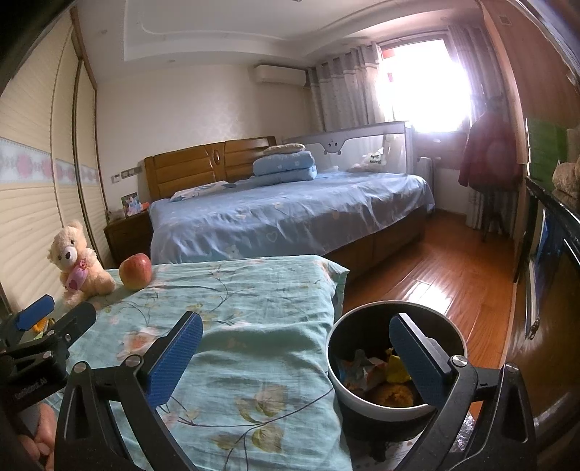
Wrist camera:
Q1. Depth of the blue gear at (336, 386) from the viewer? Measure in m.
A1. not in the image

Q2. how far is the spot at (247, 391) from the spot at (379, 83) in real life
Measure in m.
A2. about 3.01 m

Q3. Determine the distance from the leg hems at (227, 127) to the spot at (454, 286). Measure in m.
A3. not found

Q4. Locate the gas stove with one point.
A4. not visible

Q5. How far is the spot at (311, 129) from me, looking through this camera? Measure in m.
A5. about 3.19 m

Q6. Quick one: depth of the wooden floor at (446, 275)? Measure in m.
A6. about 1.12 m

